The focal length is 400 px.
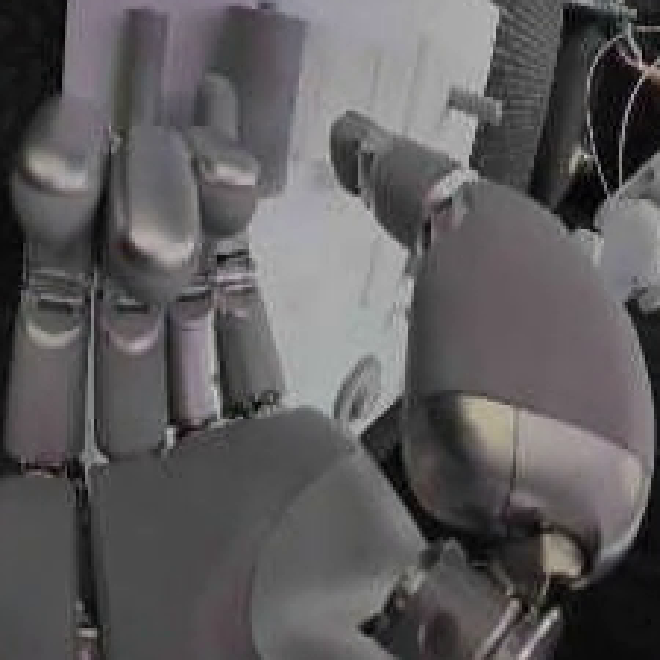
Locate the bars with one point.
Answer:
[262,83]

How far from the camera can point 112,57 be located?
105 mm

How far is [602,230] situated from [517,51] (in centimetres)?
19.1

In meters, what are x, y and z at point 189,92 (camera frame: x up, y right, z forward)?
(0.072, -0.054, 0.133)

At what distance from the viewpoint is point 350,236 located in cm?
25.7

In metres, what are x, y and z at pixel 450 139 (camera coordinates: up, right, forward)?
(0.125, 0.106, 0.313)

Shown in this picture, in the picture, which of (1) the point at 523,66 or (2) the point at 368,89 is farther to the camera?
(1) the point at 523,66

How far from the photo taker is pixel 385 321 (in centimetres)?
35.6

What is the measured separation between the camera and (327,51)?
0.173m

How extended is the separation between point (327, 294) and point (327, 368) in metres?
0.061

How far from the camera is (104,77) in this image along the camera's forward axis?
0.106 meters

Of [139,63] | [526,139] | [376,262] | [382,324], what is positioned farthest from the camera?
[526,139]

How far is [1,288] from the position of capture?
0.376 ft

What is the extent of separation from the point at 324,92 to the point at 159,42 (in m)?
0.099

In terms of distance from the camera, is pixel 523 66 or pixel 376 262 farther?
pixel 523 66

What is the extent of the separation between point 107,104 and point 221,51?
5.0 centimetres

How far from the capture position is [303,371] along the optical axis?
0.285 m

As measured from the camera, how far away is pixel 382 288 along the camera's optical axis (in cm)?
32.5
